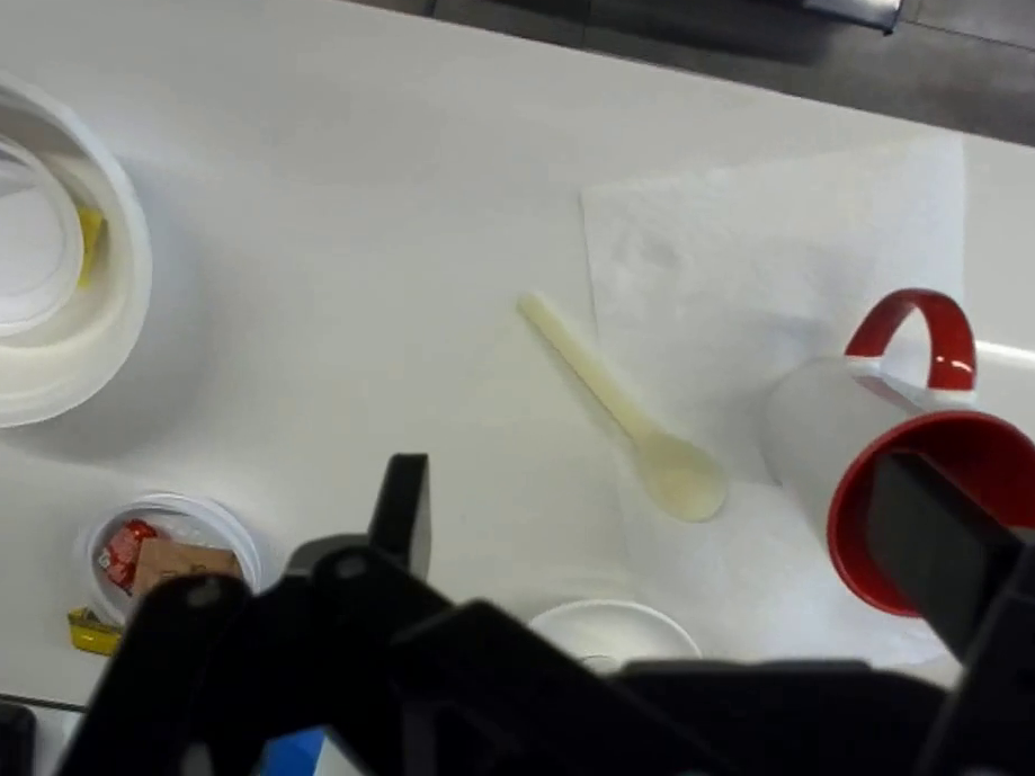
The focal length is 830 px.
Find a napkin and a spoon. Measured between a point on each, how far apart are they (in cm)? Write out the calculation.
Napkin: at (743, 229), depth ≈ 39.1 cm
Spoon: at (626, 409), depth ≈ 41.9 cm
Difference in the image plane ≈ 10.0 cm
Depth difference = 41.9 - 39.1 = 2.8 cm
Straight-line distance = √(difference in the image plane² + depth difference²) = √(10.0² + 2.8²) = 10.4 cm
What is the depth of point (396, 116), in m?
0.378
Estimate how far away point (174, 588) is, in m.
0.107
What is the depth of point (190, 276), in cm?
40.1
